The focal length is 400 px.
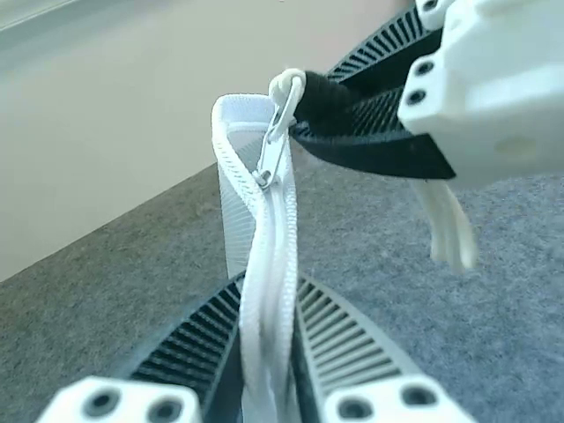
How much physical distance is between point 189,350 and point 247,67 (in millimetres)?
590

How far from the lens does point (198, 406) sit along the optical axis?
0.246 ft

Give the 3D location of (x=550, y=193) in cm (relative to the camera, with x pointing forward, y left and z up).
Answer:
(37.5, -25.6, 1.6)

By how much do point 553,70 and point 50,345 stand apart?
1.655 feet

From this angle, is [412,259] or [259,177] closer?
[259,177]

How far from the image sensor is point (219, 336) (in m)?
0.098

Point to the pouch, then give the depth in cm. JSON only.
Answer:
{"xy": [263, 263], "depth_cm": 11.4}

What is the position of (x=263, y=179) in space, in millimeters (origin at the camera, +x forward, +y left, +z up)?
(137, 5, 11)

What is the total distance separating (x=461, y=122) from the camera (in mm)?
102

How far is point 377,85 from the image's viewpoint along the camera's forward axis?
6.03 inches

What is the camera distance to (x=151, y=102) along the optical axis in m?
0.573

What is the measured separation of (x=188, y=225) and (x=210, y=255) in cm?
7.8

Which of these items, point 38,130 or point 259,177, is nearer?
point 259,177

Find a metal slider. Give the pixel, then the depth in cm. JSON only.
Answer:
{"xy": [267, 167], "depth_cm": 14.1}

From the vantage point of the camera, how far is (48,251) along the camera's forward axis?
0.595 metres

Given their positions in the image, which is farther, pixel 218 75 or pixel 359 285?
pixel 218 75

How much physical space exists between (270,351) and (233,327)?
12 mm

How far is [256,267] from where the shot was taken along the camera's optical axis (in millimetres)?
113

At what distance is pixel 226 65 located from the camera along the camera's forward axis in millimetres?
606
